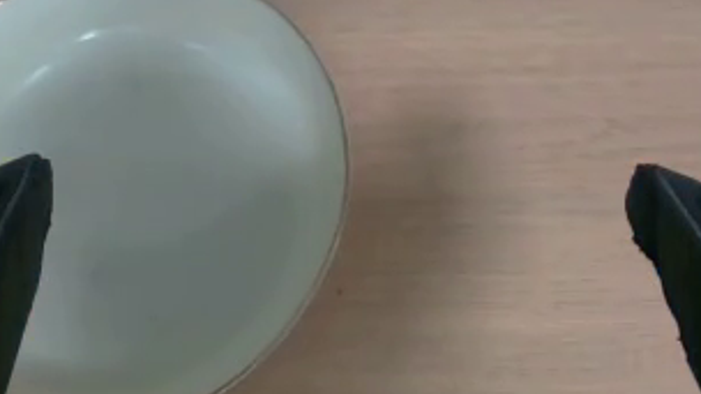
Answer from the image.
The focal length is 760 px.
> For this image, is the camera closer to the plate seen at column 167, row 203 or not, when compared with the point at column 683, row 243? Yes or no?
No
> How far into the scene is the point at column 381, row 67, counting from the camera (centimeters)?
That's 22.2cm.
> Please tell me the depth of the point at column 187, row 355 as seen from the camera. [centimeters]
19.0cm or so.
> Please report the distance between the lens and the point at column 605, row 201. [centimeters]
20.2cm.
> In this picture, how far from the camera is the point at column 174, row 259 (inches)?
8.0in.
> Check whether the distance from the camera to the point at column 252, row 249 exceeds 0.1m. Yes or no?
Yes
